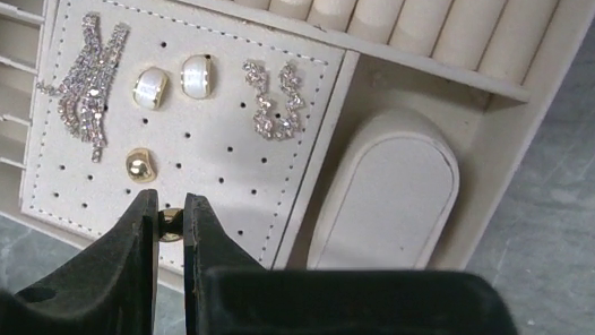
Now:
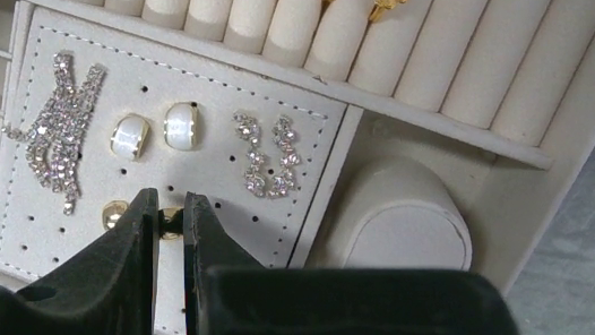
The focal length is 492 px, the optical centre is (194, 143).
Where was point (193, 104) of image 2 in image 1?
[207, 56]
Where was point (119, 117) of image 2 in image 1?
[140, 70]
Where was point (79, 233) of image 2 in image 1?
[105, 180]
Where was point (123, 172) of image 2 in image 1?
[145, 121]
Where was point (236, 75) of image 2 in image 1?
[246, 28]
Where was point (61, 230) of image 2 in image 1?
[89, 177]
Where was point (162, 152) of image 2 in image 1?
[179, 101]
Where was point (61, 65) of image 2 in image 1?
[89, 24]
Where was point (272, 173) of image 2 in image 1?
[278, 117]
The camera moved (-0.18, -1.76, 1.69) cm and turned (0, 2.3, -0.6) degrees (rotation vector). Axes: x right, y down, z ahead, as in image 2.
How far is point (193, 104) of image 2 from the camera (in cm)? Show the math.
Match in image 1: (207, 56)
Lens distortion: small
With the camera's turn undone = (207, 56) rotated by (0, -2.3, 0.6) degrees = (188, 56)
Parallax in y = 56 - 104 = -48 px
Pixels from centre = 56 - 143 = -87 px
Depth = (focal length * move down - pixels from centre * move ahead) / parallax = (492 * (-1.76) - (-87) * 1.69) / (-48) = (-865.92 - (-147.03)) / (-48) = -718.89 / (-48) = 15.0 cm
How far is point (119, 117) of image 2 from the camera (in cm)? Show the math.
Match in image 1: (140, 70)
Lens distortion: small
With the camera's turn undone = (140, 70) rotated by (0, -2.3, 0.6) degrees = (121, 69)
Parallax in y = 69 - 117 = -48 px
Pixels from centre = 69 - 143 = -74 px
Depth = (focal length * move down - pixels from centre * move ahead) / parallax = (492 * (-1.76) - (-74) * 1.69) / (-48) = (-865.92 - (-125.06)) / (-48) = -740.86 / (-48) = 15.4 cm
